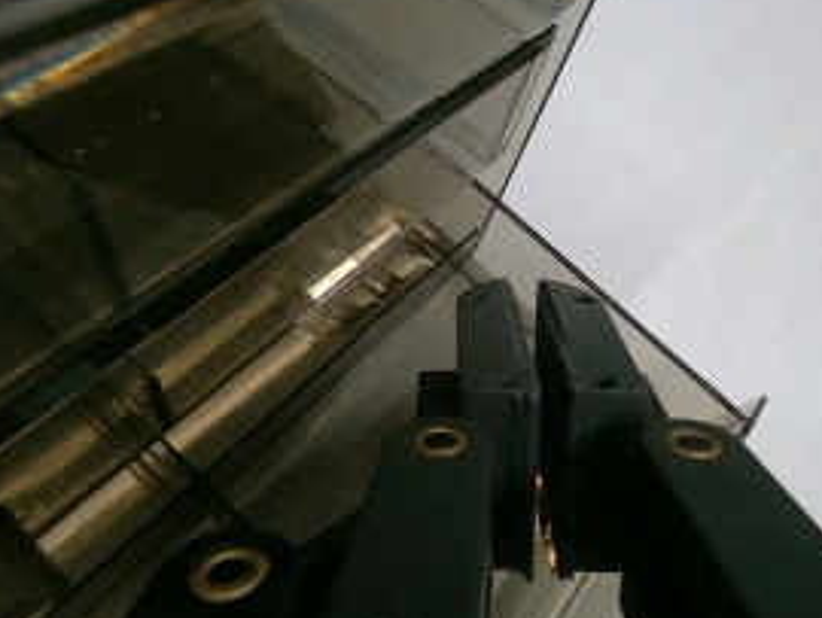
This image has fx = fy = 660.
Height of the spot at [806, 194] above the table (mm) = 0
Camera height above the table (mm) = 138
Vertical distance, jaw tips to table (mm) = 41
